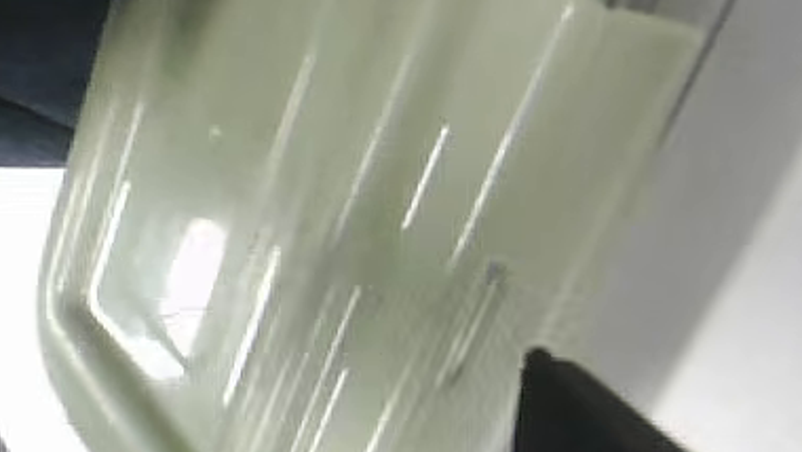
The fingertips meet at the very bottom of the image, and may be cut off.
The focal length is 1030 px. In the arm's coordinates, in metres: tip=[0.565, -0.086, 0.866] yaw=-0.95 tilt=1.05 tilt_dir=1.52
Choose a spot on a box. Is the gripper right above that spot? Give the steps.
Box: pixel (376, 208)
Going straight down, the gripper lands at: (436, 418)
Offset right in the image ≈ -0.003 m
Offset up in the image ≈ 0.028 m
Image right, in the arm's axes = (cos(yaw), sin(yaw)) = (cos(-0.95), sin(-0.95)) = (0.582, -0.813)
Image up, in the arm's axes = (-sin(yaw), cos(yaw)) = (0.813, 0.582)
Move = offset right · image right + offset up · image up = -0.003 · (0.582, -0.813) + 0.028 · (0.813, 0.582) = (0.021, 0.019) m
Target = tip + move = (0.565, -0.086) + (0.021, 0.019) = (0.586, -0.067) m
Length of the move = √(0.021² + 0.019²) = 0.028 m
Lined up (within 0.02 m)? 0.028 ≥ 0.02, so no
